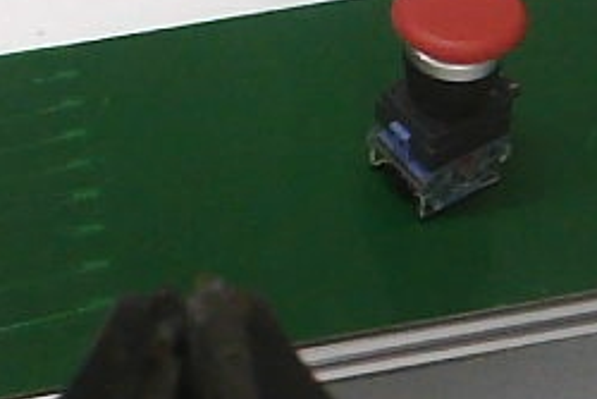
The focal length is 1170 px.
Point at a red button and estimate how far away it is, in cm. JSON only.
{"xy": [454, 13], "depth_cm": 34.2}
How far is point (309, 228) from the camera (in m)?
0.380
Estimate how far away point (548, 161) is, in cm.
39.3
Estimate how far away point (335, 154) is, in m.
0.401
